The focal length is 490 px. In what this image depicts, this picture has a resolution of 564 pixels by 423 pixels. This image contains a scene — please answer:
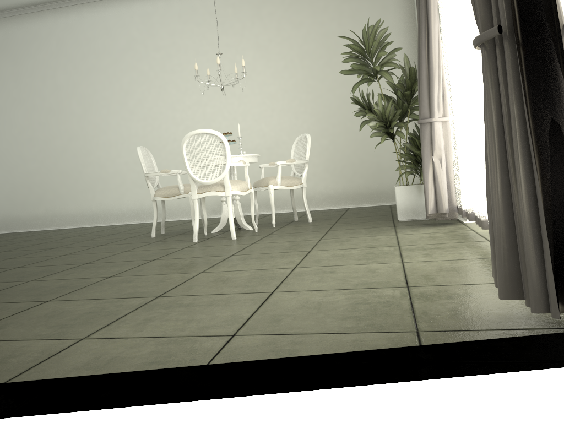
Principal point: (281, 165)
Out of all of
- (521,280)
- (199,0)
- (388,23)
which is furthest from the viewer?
(199,0)

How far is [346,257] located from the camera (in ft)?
10.0

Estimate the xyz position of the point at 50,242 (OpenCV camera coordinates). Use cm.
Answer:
(-285, 95, 599)

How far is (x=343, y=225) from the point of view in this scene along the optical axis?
16.4 ft

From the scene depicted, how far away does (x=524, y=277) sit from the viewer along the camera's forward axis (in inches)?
61.9

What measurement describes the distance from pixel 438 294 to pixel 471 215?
1.78m

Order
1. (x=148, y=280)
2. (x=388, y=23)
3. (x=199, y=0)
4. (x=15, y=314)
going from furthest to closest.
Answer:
(x=199, y=0)
(x=388, y=23)
(x=148, y=280)
(x=15, y=314)

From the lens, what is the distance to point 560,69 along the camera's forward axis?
1515 mm

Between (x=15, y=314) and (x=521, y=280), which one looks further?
(x=15, y=314)

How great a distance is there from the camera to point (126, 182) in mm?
8314

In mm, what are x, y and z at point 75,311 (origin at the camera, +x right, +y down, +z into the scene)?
(-952, 673, 2244)

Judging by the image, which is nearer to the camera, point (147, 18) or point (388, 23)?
point (388, 23)

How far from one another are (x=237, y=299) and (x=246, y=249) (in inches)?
63.9

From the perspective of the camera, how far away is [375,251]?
3.18 metres

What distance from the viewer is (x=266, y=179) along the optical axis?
18.4 ft

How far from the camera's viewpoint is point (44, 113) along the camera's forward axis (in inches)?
341

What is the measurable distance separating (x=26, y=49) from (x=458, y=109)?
26.1 feet

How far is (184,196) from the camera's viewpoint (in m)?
5.41

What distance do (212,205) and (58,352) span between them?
20.8ft

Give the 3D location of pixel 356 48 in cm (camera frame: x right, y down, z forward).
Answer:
(75, -118, 489)

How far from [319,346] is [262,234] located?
3.28 m

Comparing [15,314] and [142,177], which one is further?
[142,177]

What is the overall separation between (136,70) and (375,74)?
4.82 meters
